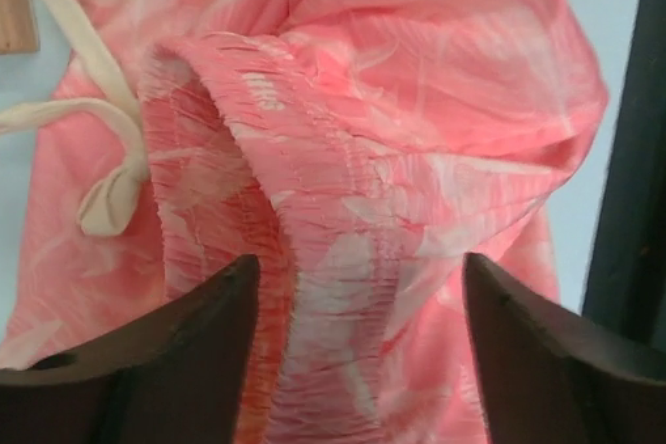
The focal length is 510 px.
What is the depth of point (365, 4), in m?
0.168
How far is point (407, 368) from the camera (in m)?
0.176
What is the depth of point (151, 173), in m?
0.185
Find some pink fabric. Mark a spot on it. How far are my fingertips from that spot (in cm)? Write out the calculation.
Where the fingertips would meet: pixel (360, 267), depth ≈ 14.9 cm
Pink fabric: pixel (367, 84), depth ≈ 17.8 cm
Forward = object depth - fingertip depth = 17.8 - 14.9 = 2.9 cm
Right of the fingertips ≈ 0.2 cm
Down from the fingertips ≈ -6.0 cm
Straight-line distance = √(forward² + right² + down²) = √(2.9² + 0.2² + (-6.0)²) = 6.7 cm
